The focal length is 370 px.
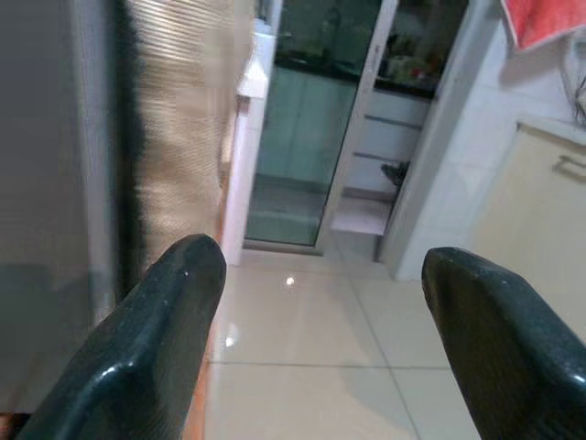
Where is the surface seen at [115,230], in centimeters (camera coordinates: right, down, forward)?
(-7.3, 0.4, 15.4)

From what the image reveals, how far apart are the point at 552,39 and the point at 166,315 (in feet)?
4.743

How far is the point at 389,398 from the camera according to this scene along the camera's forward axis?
1003 mm

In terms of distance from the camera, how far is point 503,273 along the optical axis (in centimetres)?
7.6

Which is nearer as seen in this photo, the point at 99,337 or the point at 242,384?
the point at 99,337

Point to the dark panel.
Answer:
[46, 184]

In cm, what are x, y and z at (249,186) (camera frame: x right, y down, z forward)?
(-14.1, -11.3, 119.3)

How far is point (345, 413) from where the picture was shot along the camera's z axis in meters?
0.948

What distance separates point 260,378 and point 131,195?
0.933 metres

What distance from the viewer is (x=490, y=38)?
1.127 m

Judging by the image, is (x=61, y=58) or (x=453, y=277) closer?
(x=453, y=277)

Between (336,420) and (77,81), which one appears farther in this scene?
(336,420)

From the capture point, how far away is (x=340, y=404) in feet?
3.164

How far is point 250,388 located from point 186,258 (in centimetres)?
97.8

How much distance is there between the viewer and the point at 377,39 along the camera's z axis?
118.7cm

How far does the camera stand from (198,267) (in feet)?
0.271

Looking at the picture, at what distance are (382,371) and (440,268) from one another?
1.084m

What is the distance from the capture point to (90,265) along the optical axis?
158 mm
